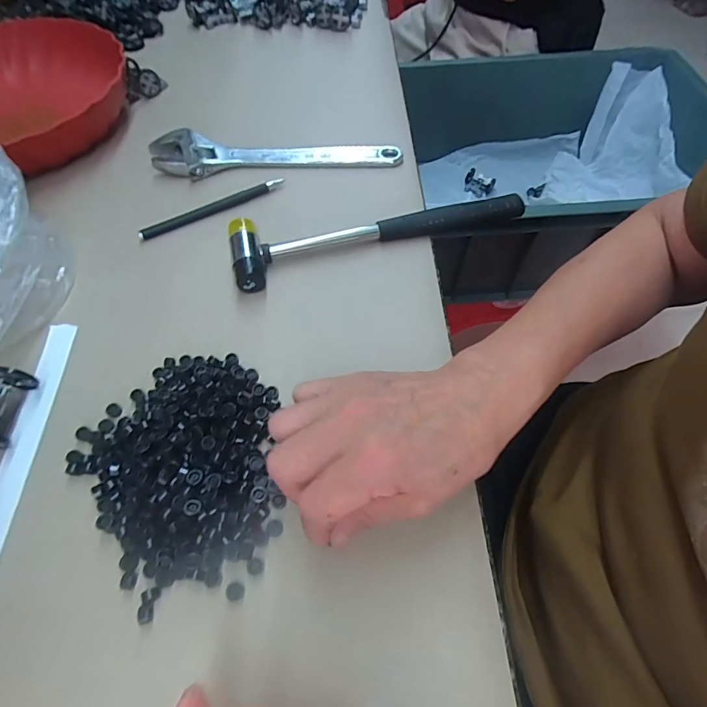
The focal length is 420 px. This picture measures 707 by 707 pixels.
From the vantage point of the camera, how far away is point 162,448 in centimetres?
24.9

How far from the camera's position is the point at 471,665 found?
0.685 feet

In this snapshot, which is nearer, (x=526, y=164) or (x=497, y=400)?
(x=497, y=400)

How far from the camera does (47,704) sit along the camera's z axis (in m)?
0.20

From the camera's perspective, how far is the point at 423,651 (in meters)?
0.21

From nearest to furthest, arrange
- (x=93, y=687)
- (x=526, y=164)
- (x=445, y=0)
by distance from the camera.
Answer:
(x=93, y=687)
(x=526, y=164)
(x=445, y=0)

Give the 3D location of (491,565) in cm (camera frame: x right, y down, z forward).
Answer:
(7.7, 11.7, 23.4)

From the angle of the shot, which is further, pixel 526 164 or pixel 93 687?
pixel 526 164

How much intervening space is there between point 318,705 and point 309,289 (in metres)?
0.26

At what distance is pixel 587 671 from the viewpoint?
0.24 meters

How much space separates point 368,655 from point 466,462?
4.39 inches

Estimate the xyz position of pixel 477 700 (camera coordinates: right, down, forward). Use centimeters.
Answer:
(5.9, 16.6, 20.2)

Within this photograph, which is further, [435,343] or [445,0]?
[445,0]

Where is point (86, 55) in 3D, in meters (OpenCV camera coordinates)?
(-0.286, -0.320, 0.452)

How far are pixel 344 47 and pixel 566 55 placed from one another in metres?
0.36

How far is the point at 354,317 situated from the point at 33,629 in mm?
267

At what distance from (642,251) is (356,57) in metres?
0.47

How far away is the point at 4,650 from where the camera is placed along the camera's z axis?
21.7cm

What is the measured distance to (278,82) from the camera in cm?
62.8

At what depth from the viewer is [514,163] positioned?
778 millimetres

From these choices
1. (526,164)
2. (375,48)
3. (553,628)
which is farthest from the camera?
(526,164)

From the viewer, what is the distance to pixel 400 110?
47.7 cm

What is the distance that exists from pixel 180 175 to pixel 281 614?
377mm
